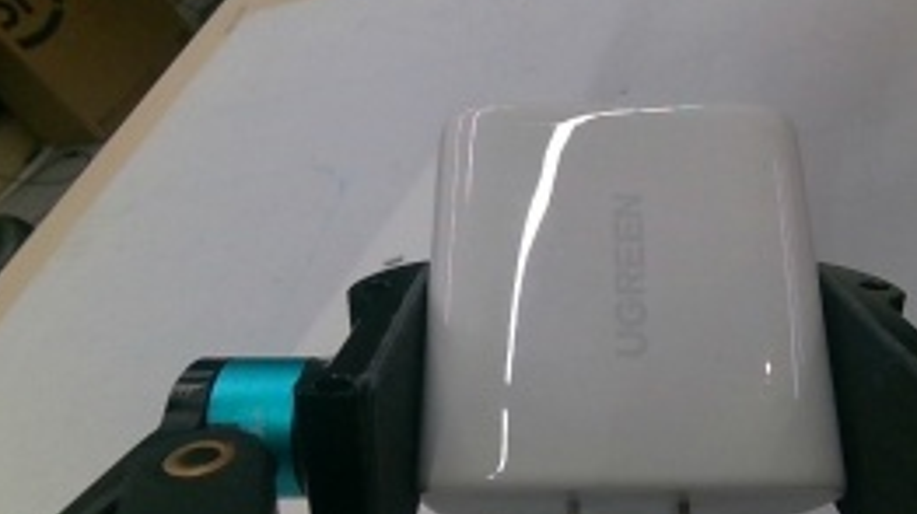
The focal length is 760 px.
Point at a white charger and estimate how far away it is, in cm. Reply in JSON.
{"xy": [628, 386], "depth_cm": 9.4}
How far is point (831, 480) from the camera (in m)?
0.089
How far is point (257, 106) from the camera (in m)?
0.481
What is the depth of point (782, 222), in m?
0.103
